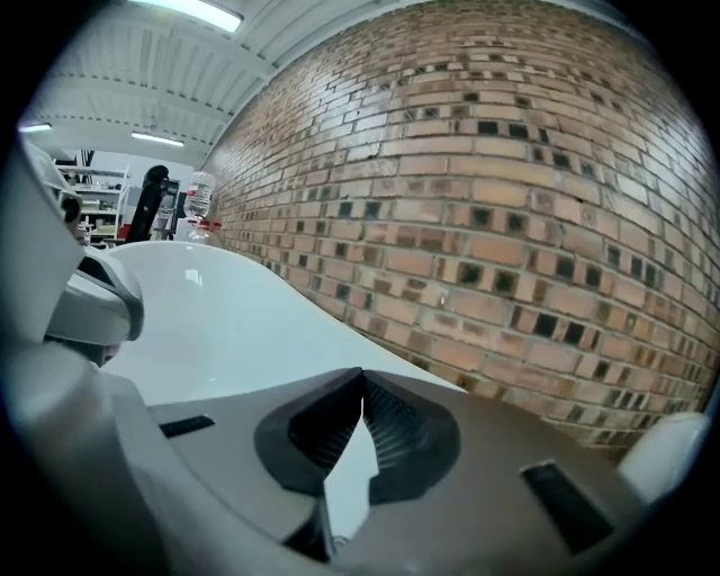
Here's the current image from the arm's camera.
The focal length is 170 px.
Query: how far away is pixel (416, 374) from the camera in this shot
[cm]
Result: ~32.5cm
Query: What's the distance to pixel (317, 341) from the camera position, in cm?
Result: ~45.5cm
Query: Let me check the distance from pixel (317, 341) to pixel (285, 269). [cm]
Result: ~32.5cm
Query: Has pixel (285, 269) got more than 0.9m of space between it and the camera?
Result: no
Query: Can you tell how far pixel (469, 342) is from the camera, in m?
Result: ~0.311m
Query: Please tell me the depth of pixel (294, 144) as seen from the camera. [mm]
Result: ~597mm
